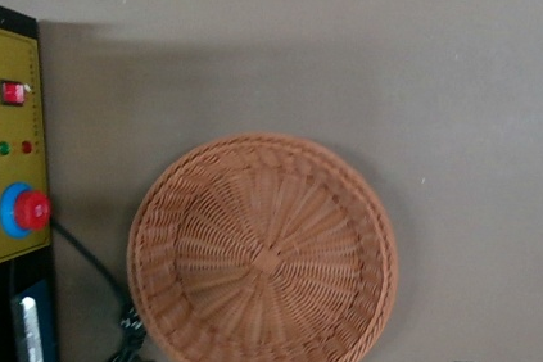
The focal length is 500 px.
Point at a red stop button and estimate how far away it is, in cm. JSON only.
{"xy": [32, 207], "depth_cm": 51.1}
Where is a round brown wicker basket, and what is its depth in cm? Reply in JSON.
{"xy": [263, 249], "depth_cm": 57.4}
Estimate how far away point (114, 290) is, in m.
0.60
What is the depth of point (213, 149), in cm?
51.8
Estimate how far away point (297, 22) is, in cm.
55.2
